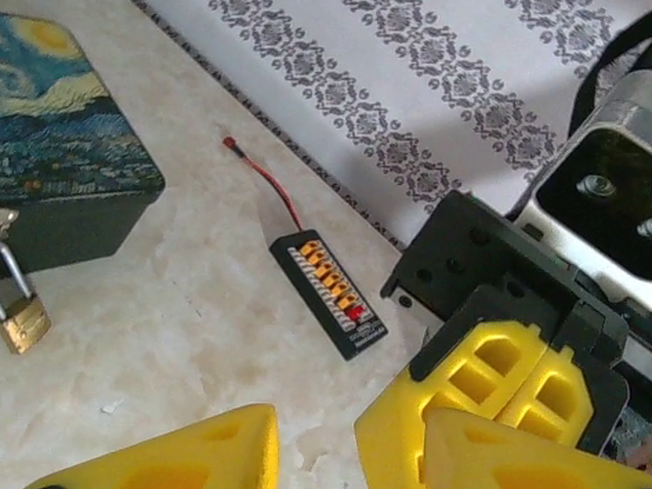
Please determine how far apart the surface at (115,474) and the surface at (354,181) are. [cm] 74.5 centimeters
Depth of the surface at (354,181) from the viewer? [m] 0.800 meters
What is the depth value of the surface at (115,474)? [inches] 2.7 inches
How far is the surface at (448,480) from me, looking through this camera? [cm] 7.5 centimeters
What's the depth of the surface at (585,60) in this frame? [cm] 63.3 centimeters
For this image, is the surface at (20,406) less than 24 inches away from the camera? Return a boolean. true
